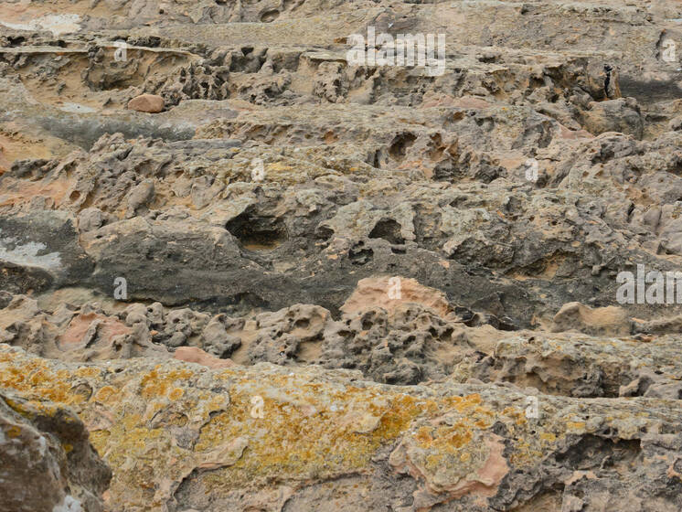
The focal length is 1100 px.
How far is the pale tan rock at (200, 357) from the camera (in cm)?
367.6
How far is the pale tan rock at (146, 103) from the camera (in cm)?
623.4
